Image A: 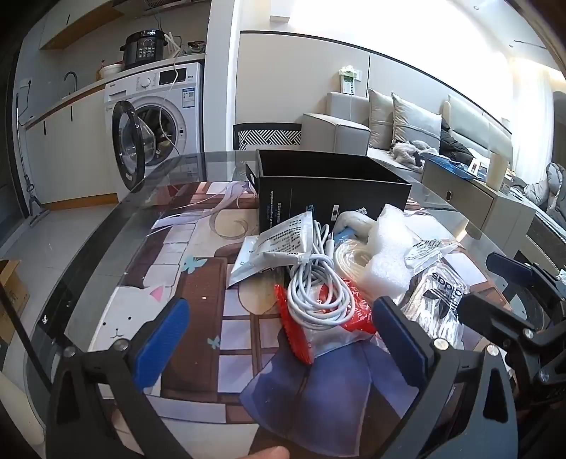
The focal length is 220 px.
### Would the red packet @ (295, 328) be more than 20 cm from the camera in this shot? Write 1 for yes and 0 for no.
0

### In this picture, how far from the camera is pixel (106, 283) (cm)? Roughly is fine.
16 cm

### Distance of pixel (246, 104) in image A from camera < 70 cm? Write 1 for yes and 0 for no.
0

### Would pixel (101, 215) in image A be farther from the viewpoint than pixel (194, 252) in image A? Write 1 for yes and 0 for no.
1

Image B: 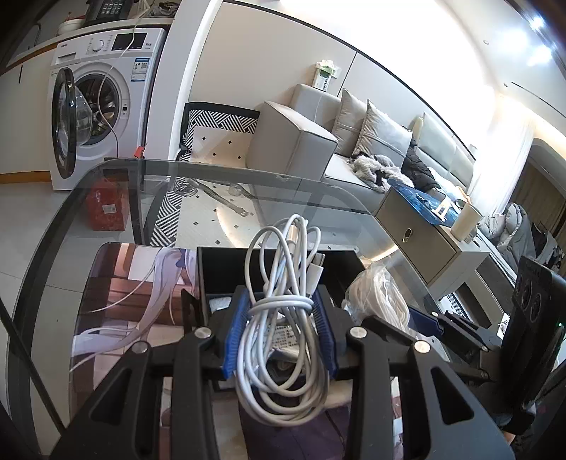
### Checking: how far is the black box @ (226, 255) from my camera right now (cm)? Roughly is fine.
19 cm

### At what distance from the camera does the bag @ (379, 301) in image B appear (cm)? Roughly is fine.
14 cm

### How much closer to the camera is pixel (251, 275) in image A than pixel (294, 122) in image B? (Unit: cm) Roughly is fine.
68 cm

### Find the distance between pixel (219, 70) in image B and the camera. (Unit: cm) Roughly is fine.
108 cm

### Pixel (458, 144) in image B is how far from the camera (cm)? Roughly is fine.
194 cm

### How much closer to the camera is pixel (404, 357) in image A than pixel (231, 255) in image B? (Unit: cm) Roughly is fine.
12 cm

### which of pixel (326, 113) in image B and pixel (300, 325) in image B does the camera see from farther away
pixel (326, 113) in image B

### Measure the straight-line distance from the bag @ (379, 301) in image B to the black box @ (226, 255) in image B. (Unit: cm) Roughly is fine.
13 cm

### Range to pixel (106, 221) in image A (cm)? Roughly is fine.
26 cm

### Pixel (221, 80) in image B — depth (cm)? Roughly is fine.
114 cm

